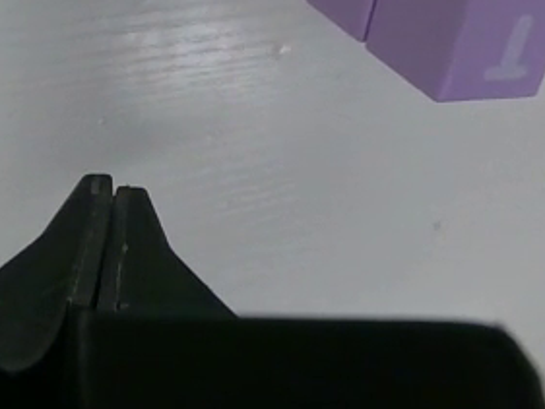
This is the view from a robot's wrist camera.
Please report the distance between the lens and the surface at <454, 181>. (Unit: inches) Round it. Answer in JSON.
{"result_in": 11}
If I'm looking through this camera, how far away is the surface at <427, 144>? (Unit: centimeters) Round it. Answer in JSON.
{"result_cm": 27}
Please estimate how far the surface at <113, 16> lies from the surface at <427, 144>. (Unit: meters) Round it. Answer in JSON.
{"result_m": 0.12}
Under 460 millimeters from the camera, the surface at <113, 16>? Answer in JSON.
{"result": true}
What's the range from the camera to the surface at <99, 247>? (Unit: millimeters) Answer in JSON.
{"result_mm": 105}
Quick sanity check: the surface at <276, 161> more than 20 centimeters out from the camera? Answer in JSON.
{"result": true}
